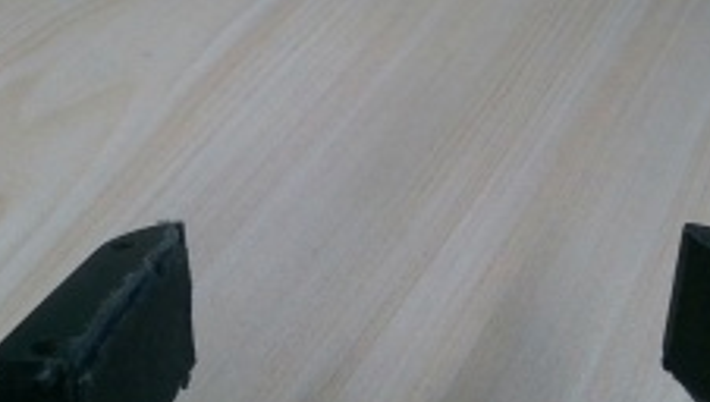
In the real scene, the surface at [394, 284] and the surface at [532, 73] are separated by 8 cm, point to point.
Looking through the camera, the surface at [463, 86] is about 18 cm away.
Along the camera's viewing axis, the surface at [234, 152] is 17 cm out.
